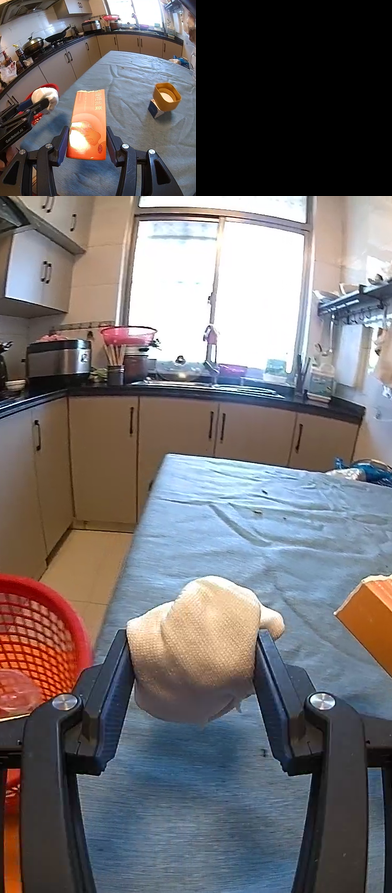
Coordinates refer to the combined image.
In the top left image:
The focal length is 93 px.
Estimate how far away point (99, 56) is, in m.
1.520
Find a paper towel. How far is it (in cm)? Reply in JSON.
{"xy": [45, 96], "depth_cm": 17.0}
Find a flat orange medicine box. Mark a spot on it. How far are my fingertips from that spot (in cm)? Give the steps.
Where the fingertips would meet: at (86, 129), depth ~ 12.9 cm
Flat orange medicine box: at (89, 123), depth ~ 11.4 cm
Forward = object depth - fingertip depth = 11.4 - 12.9 = -1.5 cm
Right of the fingertips ~ 0.3 cm
Down from the fingertips ~ -1.2 cm
Straight-line distance = sqrt(forward**2 + right**2 + down**2) = sqrt((-1.5)**2 + 0.3**2 + (-1.2)**2) = 1.9 cm
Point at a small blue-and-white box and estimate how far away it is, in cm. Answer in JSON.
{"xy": [155, 110], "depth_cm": 17.0}
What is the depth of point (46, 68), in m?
0.818
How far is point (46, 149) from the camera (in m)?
0.070
